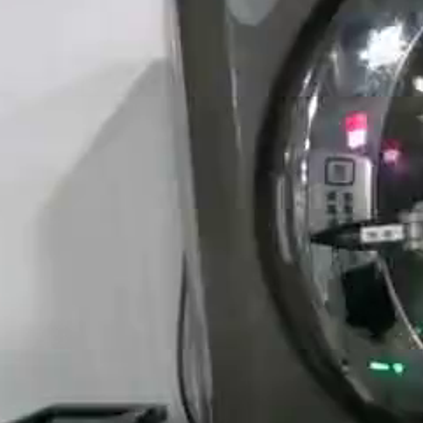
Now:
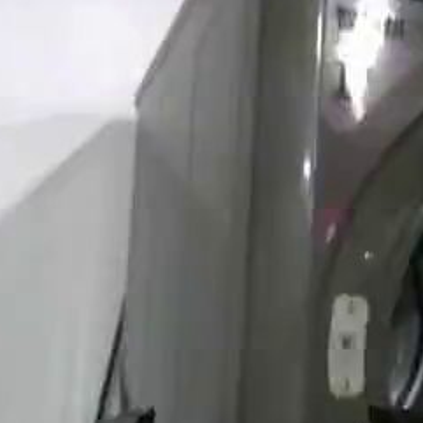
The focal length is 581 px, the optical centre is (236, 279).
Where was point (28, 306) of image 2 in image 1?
[112, 237]
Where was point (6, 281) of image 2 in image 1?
[90, 220]
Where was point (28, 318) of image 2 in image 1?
[114, 248]
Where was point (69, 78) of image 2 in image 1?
[107, 29]
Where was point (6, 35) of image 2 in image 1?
[48, 6]
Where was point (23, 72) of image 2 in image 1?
[69, 35]
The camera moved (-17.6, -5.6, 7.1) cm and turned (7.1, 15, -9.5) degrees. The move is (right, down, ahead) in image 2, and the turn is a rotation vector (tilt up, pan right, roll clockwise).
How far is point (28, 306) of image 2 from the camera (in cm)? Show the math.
Same point in image 1: (112, 237)
Lens distortion: small
With the camera's turn undone = (112, 237) rotated by (-7.1, -15, 9.5) degrees = (-56, 273)
Shift in x = -56 - 28 = -84 px
Pixels from centre = -56 - 236 = -292 px
Depth = (focal length · move right - pixels from centre · move ahead) / shift = (581 · (-17.6) - (-292) · 7.1) / (-84) = (-10225.6 - (-2073.2)) / (-84) = -8152.4 / (-84) = 97.1 cm
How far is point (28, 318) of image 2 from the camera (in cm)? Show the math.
Same point in image 1: (114, 248)
Lens distortion: small
With the camera's turn undone = (114, 248) rotated by (-7.1, -15, 9.5) degrees = (-56, 286)
Shift in x = -56 - 28 = -84 px
Pixels from centre = -56 - 236 = -292 px
Depth = (focal length · move right - pixels from centre · move ahead) / shift = (581 · (-17.6) - (-292) · 7.1) / (-84) = (-10225.6 - (-2073.2)) / (-84) = -8152.4 / (-84) = 97.1 cm
